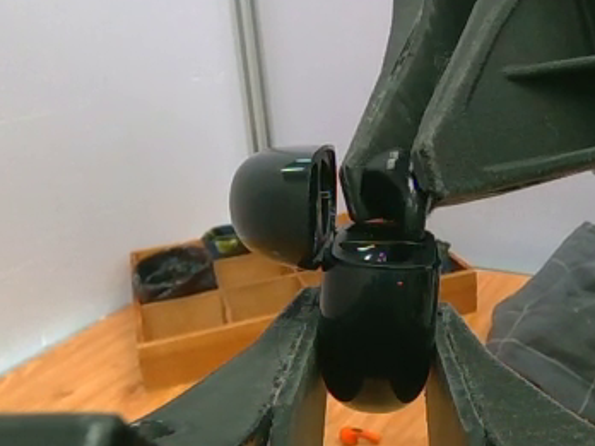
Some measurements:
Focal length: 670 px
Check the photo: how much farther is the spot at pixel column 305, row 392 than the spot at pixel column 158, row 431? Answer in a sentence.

The front-to-back separation from the spot at pixel column 158, row 431 back to the spot at pixel column 305, row 392 is 2.6 centimetres.

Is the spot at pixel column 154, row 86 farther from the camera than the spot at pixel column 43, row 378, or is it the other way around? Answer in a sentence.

Looking at the spot at pixel column 154, row 86 and the spot at pixel column 43, row 378, the one further back is the spot at pixel column 154, row 86.

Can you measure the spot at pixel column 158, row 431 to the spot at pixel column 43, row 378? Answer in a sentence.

The distance from the spot at pixel column 158, row 431 to the spot at pixel column 43, row 378 is 66.9 centimetres.

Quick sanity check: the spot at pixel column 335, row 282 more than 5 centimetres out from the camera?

yes

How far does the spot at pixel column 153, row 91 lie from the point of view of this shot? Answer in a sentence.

The range from the camera to the spot at pixel column 153, row 91 is 87.8 centimetres.

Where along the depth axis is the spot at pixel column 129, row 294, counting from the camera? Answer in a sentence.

Along the camera's viewing axis, the spot at pixel column 129, row 294 is 88.1 centimetres out.

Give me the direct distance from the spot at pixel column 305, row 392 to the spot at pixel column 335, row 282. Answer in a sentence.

The straight-line distance between the spot at pixel column 305, row 392 and the spot at pixel column 335, row 282 is 2.2 centimetres.

